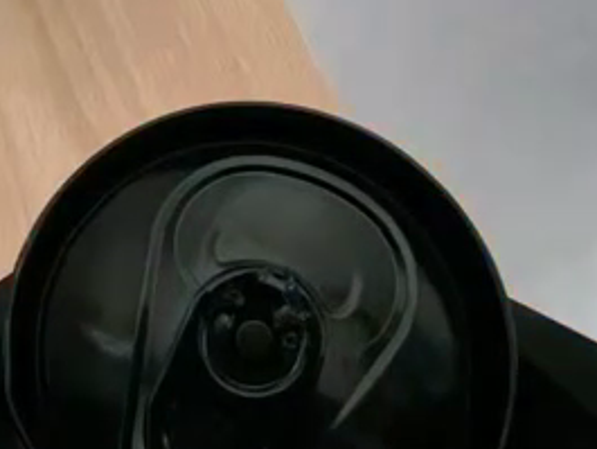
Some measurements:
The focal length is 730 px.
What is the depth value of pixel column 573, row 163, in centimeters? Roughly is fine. 49 centimeters
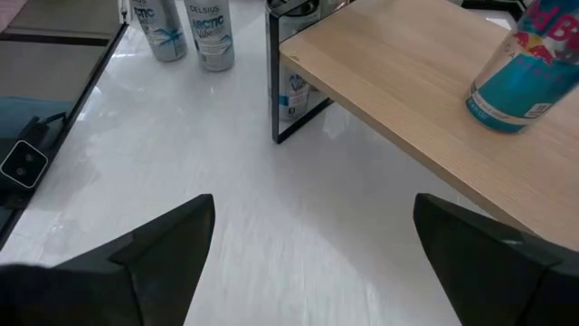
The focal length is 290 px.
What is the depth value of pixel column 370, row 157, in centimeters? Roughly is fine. 39 centimeters
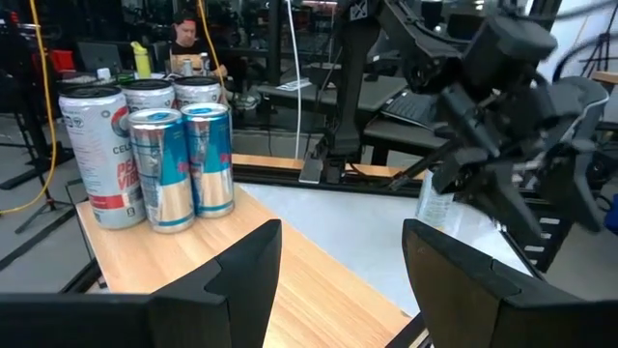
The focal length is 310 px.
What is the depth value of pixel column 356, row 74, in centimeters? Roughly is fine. 63 centimeters
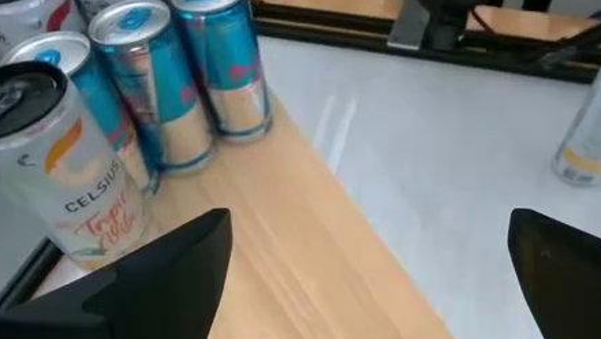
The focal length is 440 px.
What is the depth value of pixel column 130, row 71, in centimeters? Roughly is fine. 29 centimeters
